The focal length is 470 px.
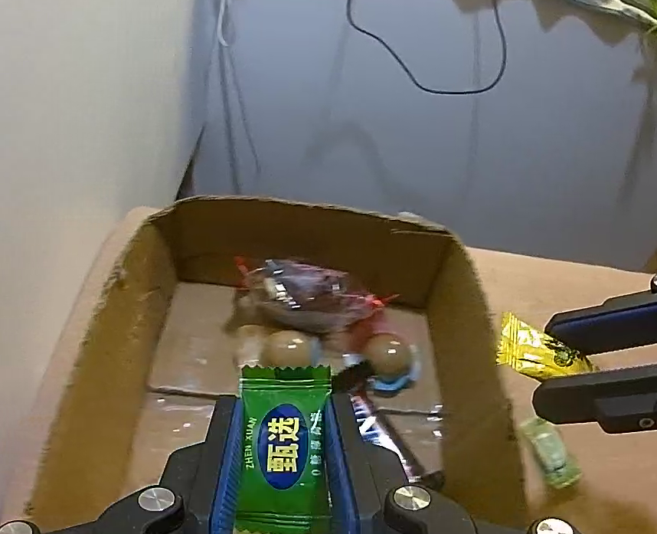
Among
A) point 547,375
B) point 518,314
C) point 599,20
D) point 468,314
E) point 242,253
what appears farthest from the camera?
point 599,20

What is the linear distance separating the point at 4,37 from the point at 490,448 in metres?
0.274

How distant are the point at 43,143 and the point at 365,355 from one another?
20.4 centimetres

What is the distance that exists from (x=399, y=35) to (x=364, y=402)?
549mm

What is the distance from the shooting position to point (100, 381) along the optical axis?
0.569ft

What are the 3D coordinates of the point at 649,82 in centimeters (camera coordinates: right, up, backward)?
(55.0, 31.3, -61.6)

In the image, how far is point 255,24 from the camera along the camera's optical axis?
1.897ft

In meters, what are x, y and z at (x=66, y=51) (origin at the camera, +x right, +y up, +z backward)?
(-0.144, 0.124, -0.216)

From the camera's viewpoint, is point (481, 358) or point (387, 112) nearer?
point (481, 358)

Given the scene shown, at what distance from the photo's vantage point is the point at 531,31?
1.904ft

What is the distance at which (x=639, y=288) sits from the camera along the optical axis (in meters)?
0.343

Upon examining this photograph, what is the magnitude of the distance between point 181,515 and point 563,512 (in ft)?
0.708

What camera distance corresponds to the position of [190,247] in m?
0.260

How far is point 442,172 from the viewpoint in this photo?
2.488 feet

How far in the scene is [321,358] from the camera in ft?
0.804

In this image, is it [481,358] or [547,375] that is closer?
[547,375]

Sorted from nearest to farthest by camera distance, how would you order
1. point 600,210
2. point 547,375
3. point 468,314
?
point 547,375 → point 468,314 → point 600,210

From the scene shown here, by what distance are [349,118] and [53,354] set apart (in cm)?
56.3

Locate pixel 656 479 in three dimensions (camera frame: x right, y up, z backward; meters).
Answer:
(0.208, -0.126, -0.218)

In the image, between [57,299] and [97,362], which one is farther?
[57,299]

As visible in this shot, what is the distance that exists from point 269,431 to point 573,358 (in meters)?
0.106

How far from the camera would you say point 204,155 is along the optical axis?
72.1 centimetres

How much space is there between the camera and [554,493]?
0.685 feet
